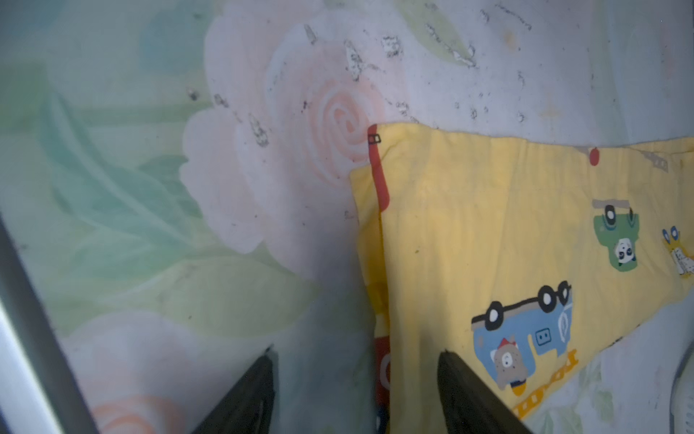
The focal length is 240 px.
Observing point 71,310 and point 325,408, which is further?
point 325,408

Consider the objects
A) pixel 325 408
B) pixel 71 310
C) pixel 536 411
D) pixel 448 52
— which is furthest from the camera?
pixel 536 411

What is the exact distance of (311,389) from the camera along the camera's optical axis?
0.11 meters

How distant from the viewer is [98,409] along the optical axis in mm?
77

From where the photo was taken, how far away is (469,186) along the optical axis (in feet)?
0.46

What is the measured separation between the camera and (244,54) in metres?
0.09

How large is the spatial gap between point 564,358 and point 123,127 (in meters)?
0.28

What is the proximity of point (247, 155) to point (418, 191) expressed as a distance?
3.19 inches

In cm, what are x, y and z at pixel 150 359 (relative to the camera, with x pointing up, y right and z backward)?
(-4.3, -6.7, -8.2)

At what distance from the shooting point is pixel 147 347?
82 millimetres

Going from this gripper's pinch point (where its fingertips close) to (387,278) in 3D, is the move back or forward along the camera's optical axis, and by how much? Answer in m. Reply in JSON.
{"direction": "forward", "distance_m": 0.020}

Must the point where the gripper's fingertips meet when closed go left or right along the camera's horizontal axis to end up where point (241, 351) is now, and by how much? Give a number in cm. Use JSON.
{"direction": "left", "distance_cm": 4.2}

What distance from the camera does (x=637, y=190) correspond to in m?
0.24

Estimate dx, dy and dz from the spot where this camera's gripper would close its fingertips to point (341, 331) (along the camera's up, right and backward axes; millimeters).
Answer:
(4, -4, -18)

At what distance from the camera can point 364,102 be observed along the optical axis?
11.5 centimetres

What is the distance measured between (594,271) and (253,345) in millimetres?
265

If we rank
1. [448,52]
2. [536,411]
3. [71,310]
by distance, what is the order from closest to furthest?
[71,310] < [448,52] < [536,411]

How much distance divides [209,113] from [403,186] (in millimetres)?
87

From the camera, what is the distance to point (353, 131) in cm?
11.2

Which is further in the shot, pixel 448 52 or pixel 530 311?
pixel 530 311

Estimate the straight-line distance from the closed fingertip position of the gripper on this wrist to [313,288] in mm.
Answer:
31

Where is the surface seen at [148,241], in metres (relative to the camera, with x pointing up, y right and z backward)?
(-0.006, -0.067, -0.081)

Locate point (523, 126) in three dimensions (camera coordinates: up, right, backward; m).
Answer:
(0.063, 0.121, -0.169)

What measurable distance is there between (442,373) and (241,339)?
7.8cm

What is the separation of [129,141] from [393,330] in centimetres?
12.2

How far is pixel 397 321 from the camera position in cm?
11.5
